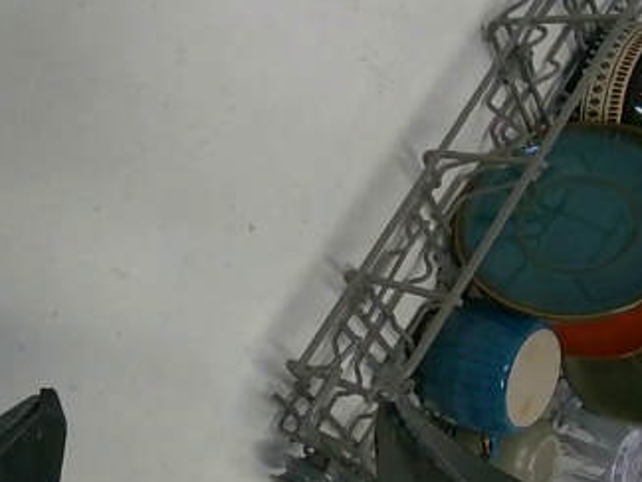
To reach the dark teal plate at 605,227 in this image, which way should the blue cup at 492,365 go vertically?

up

In this image, would the blue cup at 492,365 be right or left of the dark teal plate at 605,227?

left

Estimate the width of the blue cup at 492,365: is it below 20 centimeters?

yes

